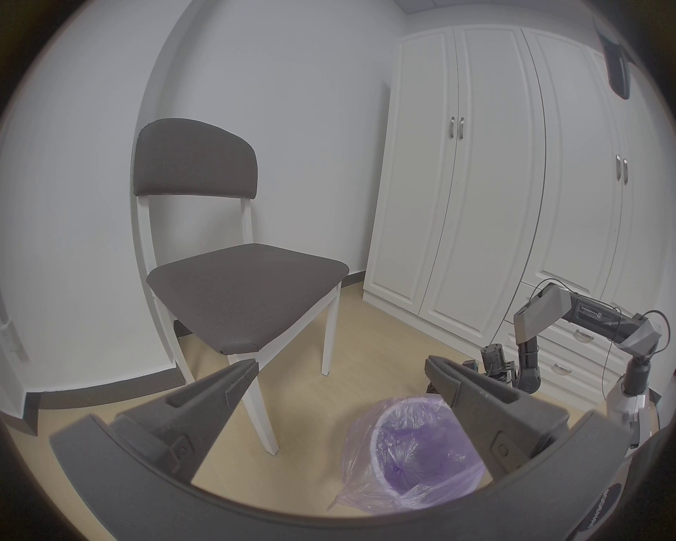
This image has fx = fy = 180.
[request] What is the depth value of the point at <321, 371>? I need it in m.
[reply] 0.632 meters.
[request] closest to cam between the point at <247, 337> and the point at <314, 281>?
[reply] The point at <247, 337>.
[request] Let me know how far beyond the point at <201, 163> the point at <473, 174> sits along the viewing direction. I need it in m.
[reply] 0.246 meters.
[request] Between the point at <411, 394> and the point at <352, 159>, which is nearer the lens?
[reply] The point at <411, 394>.
